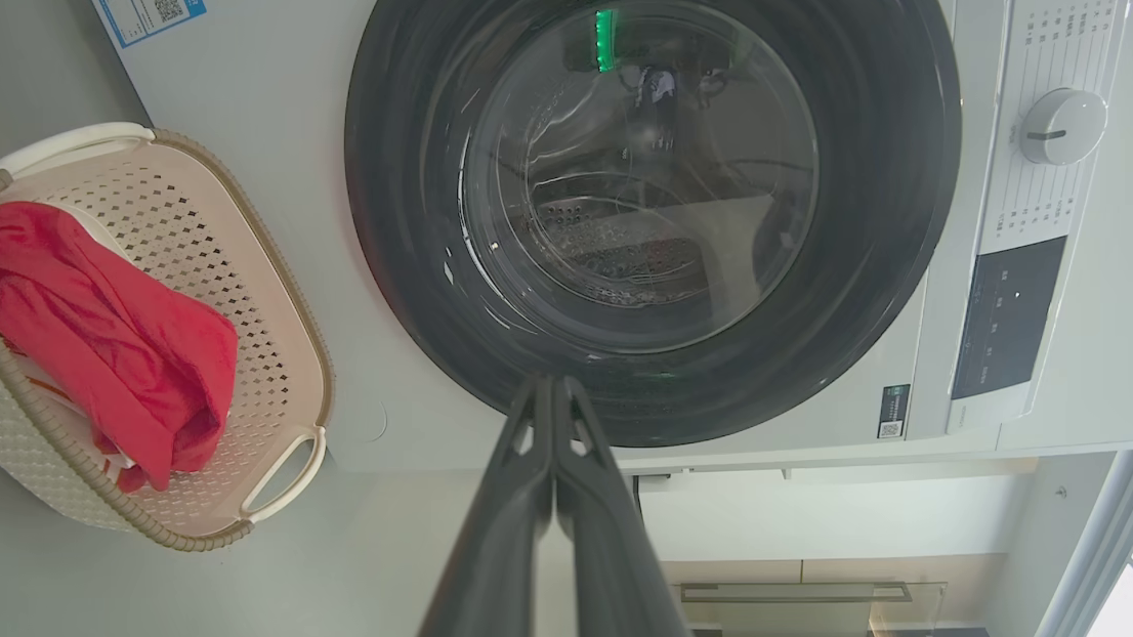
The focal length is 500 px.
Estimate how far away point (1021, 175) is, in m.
0.386
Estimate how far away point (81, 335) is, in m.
0.333
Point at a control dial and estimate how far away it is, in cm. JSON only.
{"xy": [1063, 126], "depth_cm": 36.1}
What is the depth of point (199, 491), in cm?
42.7
